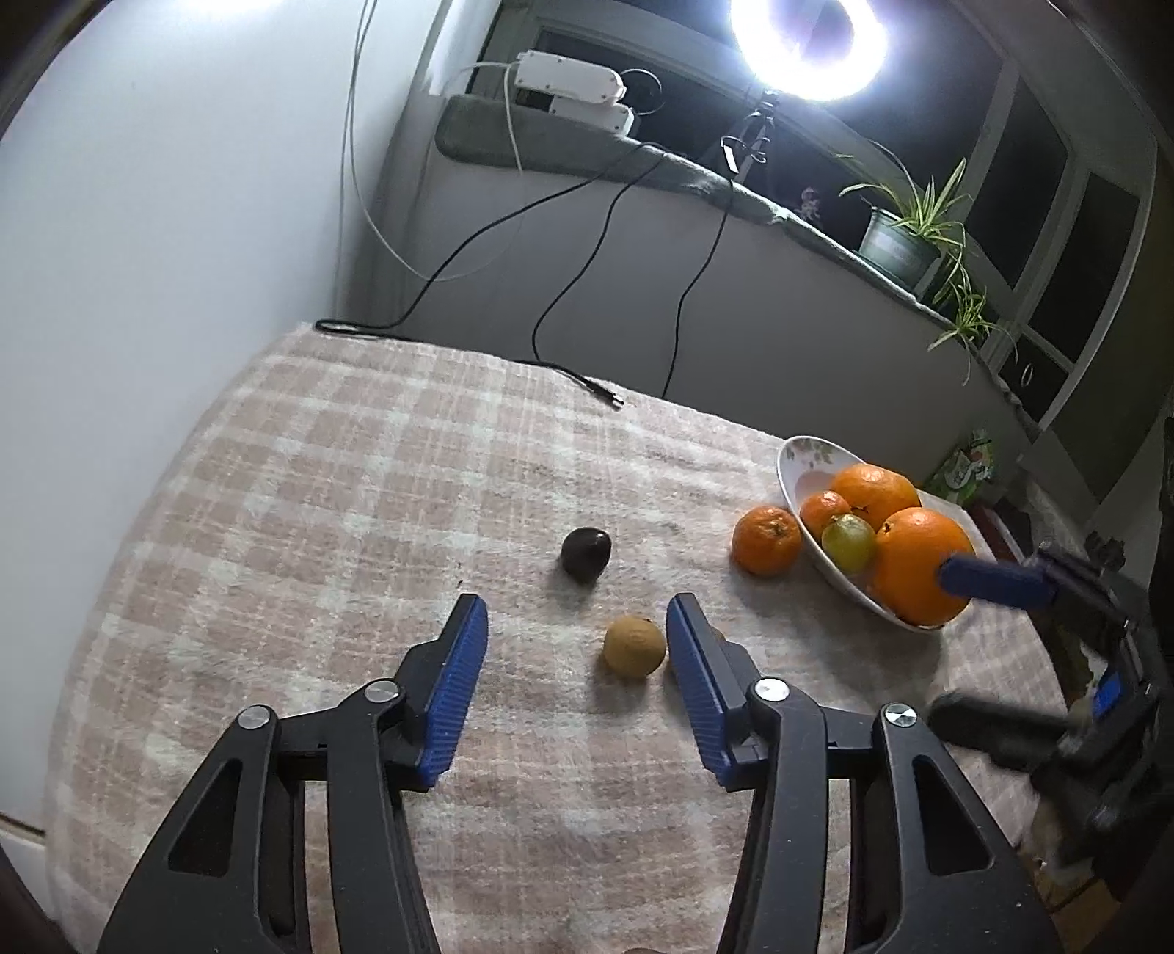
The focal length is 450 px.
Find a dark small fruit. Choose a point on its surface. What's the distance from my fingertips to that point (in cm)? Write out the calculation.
Where the fingertips would meet: at (577, 605), depth ≈ 13.1 cm
Dark small fruit: at (585, 555), depth ≈ 19.6 cm
Forward = object depth - fingertip depth = 19.6 - 13.1 = 6.5 cm
Right of the fingertips ≈ 0.3 cm
Down from the fingertips ≈ -0.5 cm
Total distance = √(forward² + right² + down²) = √(6.5² + 0.3² + (-0.5)²) = 6.5 cm
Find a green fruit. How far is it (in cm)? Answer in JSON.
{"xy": [850, 541], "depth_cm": 21.6}
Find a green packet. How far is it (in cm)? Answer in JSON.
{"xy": [952, 481], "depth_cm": 78.9}
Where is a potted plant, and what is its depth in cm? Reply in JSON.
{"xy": [902, 243], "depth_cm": 53.0}
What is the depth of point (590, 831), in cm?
12.0
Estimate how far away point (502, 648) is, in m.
0.16
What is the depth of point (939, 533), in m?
0.19
